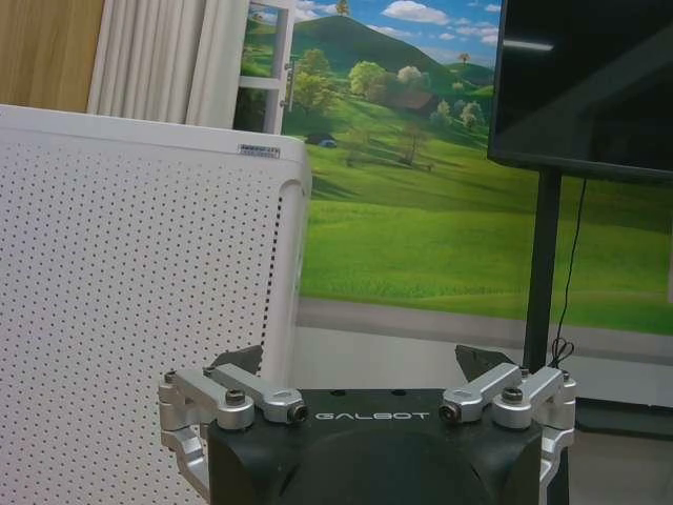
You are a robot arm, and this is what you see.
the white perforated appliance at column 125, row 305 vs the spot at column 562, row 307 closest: the white perforated appliance at column 125, row 305
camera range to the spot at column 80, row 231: 66.7 cm
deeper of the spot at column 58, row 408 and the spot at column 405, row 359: the spot at column 405, row 359
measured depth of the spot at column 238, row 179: 67.3 cm
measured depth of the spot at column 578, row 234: 117.0 cm
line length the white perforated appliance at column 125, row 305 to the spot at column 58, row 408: 19.3 cm
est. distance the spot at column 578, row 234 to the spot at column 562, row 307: 21.6 cm
